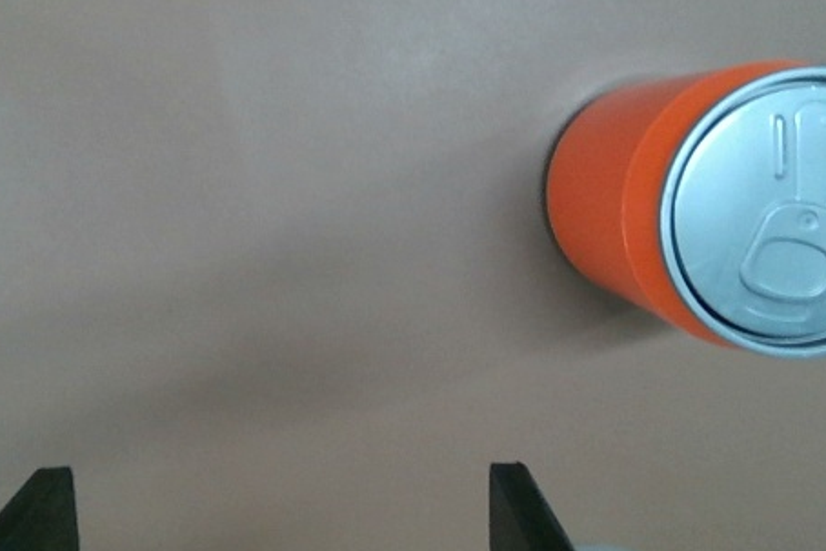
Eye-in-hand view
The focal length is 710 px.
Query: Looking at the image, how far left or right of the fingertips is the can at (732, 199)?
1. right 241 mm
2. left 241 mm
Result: 1. right 241 mm
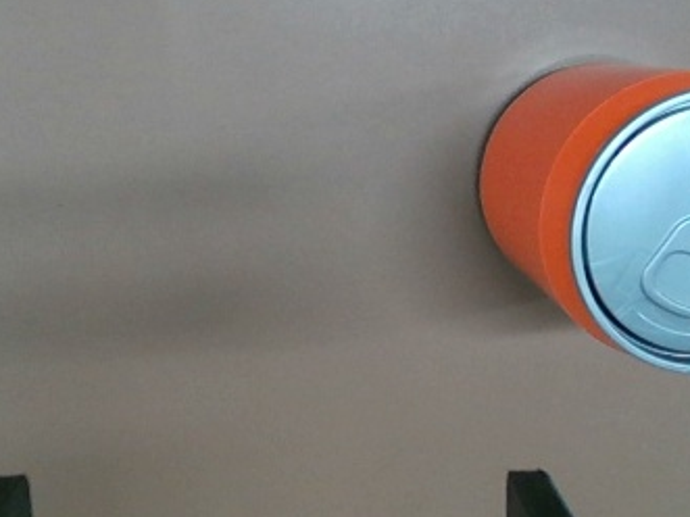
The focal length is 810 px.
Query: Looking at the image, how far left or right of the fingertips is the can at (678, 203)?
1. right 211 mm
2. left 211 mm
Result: 1. right 211 mm
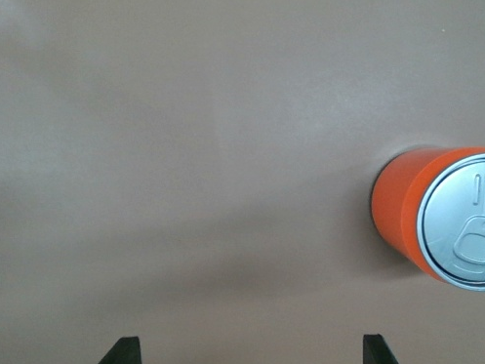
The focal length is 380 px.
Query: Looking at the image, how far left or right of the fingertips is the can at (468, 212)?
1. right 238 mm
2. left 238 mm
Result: 1. right 238 mm
